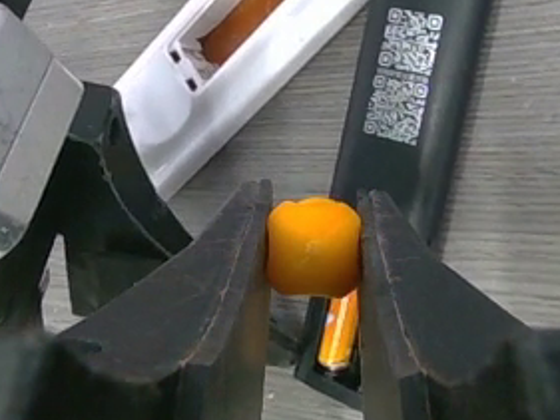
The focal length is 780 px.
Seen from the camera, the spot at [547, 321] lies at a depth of 22.9 cm.
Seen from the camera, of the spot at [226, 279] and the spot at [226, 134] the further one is the spot at [226, 134].
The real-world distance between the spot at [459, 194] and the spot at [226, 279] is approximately 15.7 cm.
